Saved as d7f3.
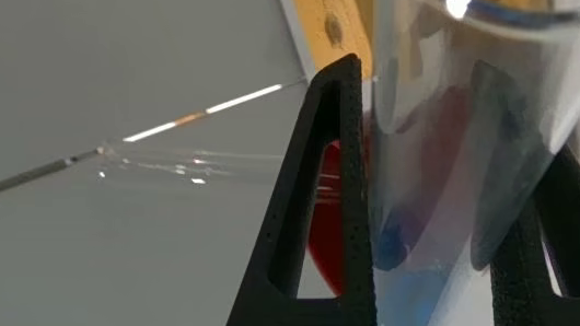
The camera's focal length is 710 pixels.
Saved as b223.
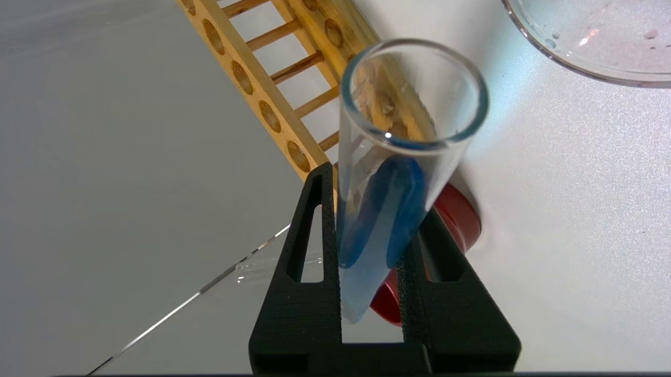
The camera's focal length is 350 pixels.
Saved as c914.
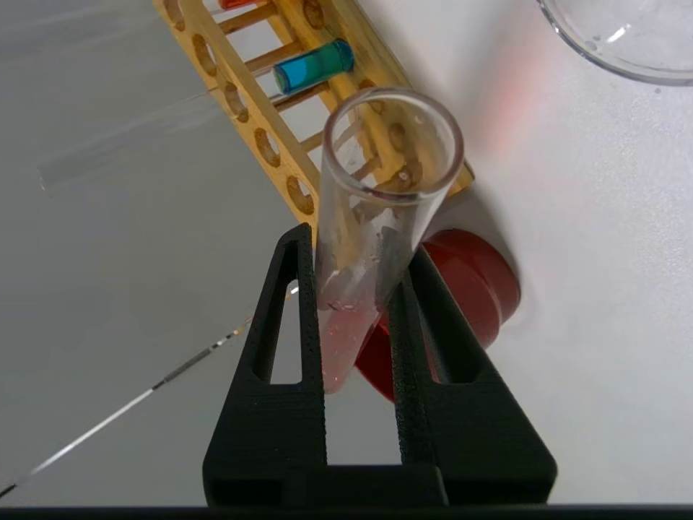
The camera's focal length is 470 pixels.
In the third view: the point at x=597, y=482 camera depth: 33.3 cm
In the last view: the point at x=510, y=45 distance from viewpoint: 20.2 cm
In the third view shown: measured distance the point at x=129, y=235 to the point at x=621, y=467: 40.0 cm
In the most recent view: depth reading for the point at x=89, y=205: 38.3 cm
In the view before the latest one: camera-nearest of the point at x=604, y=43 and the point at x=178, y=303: the point at x=604, y=43
